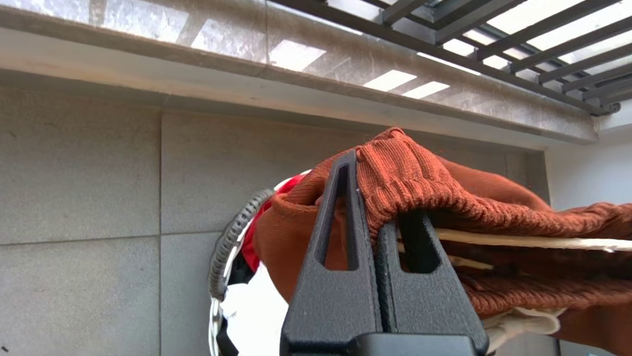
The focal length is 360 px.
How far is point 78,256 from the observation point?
2.115ft

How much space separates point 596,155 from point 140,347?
1525 mm

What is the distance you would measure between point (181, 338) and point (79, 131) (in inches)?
17.05

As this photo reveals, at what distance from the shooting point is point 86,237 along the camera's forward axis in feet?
2.15

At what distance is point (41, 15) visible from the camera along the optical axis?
1.343 feet

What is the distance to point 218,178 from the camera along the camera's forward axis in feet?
2.59

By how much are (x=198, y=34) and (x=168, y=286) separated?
476 millimetres

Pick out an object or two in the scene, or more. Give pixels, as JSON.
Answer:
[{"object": "hanger wire", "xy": [533, 242]}]

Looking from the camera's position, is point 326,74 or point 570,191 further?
point 570,191

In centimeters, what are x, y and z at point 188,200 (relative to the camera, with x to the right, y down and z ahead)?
(-26.0, 4.5, 75.2)

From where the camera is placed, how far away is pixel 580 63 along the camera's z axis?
0.80 metres

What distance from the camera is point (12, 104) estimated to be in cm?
62.0

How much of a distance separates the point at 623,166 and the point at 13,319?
5.523 feet

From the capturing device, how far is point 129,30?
458 millimetres

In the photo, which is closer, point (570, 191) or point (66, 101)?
point (66, 101)

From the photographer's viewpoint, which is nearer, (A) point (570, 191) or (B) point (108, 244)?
(B) point (108, 244)

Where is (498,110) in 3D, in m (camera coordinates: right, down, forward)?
(0.453, -0.168, 0.881)

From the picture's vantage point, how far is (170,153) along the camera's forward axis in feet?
2.44
